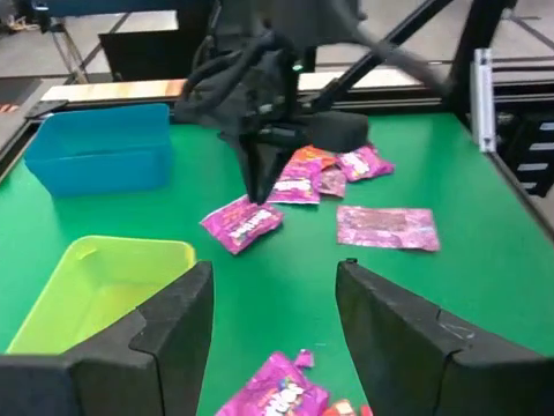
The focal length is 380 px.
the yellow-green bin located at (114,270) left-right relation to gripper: left
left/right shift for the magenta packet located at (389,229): 0.161 metres right
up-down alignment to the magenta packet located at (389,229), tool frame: 0.113 metres down
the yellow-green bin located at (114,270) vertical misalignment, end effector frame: 0.137 metres down
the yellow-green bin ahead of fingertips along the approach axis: 0.250 metres
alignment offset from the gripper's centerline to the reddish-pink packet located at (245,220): 0.007 metres left, 0.110 metres down
